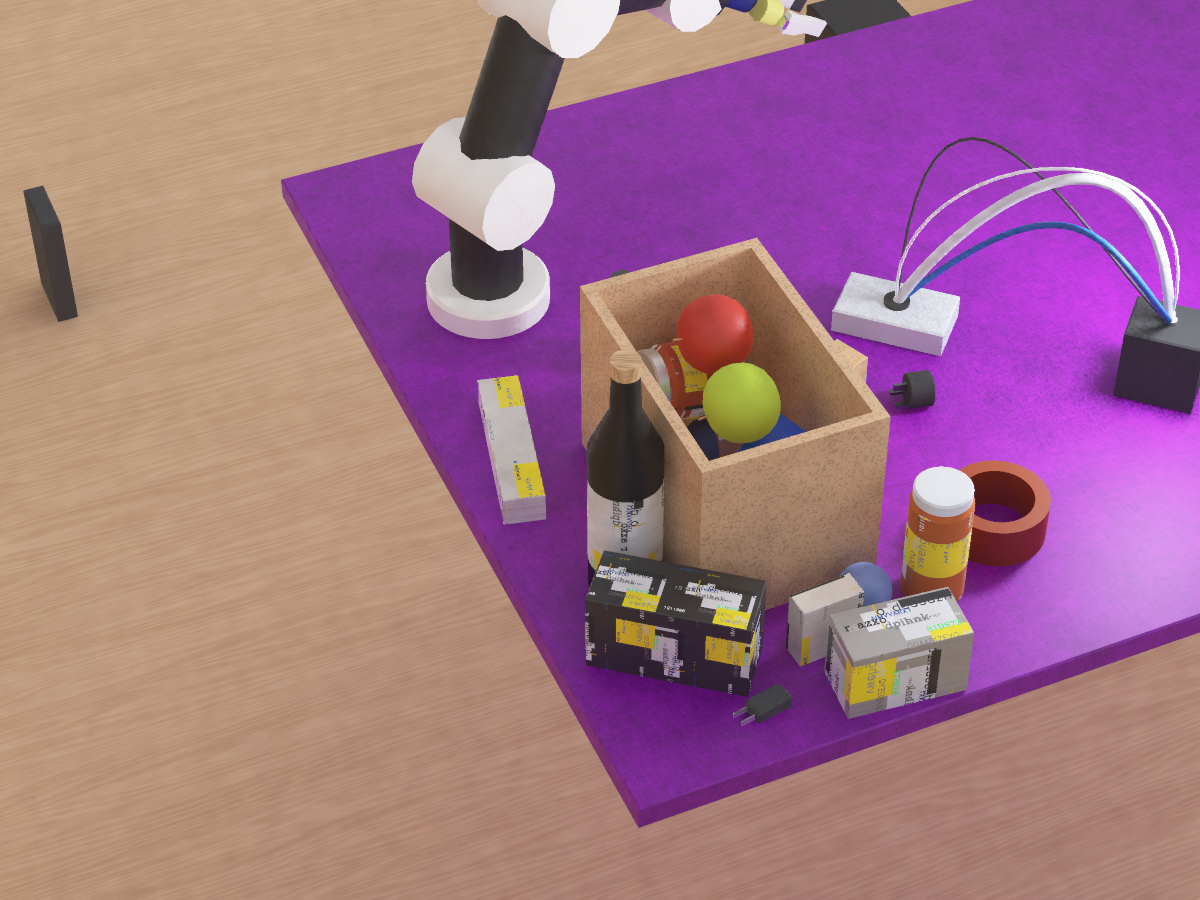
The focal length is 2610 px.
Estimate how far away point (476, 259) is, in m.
2.901
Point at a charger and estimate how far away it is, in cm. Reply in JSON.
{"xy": [915, 390], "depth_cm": 283.3}
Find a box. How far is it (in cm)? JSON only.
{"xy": [898, 652], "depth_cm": 248.9}
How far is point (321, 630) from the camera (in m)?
3.879
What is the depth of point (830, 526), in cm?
259.6
